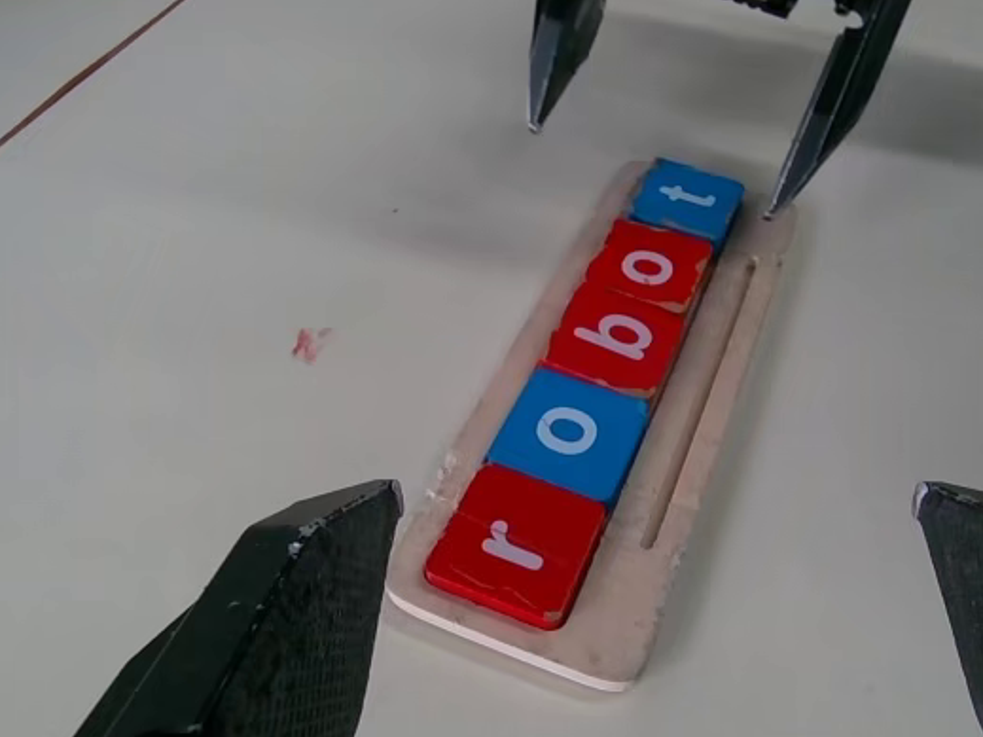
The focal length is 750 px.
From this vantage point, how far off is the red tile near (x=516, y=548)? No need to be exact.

16 cm

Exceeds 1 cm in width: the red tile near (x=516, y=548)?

Yes

